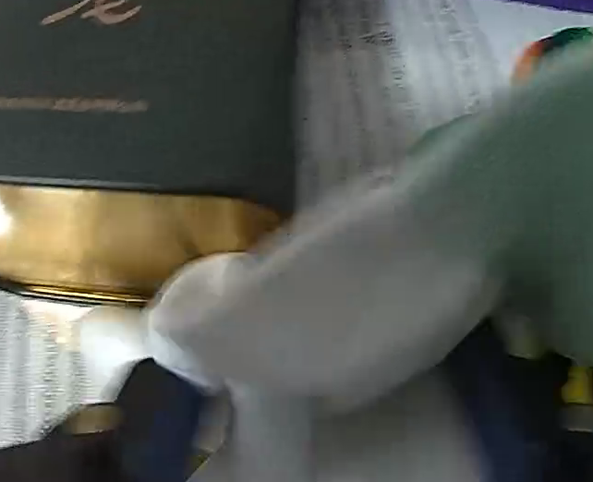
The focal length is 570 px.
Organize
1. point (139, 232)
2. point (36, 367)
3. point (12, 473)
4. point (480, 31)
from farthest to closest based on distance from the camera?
point (480, 31) > point (36, 367) > point (139, 232) > point (12, 473)

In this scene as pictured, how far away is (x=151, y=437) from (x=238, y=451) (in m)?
0.015

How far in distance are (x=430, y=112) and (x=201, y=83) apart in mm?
96

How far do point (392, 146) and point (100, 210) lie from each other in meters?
0.095

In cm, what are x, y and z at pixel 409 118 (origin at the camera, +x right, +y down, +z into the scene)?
(3.4, -3.6, 16.4)

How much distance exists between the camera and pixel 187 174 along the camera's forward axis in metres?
0.083

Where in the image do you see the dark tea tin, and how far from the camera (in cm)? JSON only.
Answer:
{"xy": [126, 70], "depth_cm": 9.0}

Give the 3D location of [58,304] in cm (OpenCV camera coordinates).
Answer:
(-6.1, 1.8, 13.7)

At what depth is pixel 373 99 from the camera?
0.545 feet

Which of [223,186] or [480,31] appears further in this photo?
[480,31]

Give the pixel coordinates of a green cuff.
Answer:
[532,227]

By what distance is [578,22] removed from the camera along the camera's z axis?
0.609ft

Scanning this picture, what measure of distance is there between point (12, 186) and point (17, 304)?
6.5cm

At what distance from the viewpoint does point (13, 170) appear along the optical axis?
0.271ft

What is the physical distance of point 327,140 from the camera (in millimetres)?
160

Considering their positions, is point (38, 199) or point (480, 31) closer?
point (38, 199)

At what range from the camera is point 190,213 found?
89 mm

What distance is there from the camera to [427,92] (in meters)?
0.168

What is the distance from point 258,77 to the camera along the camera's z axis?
3.58 inches
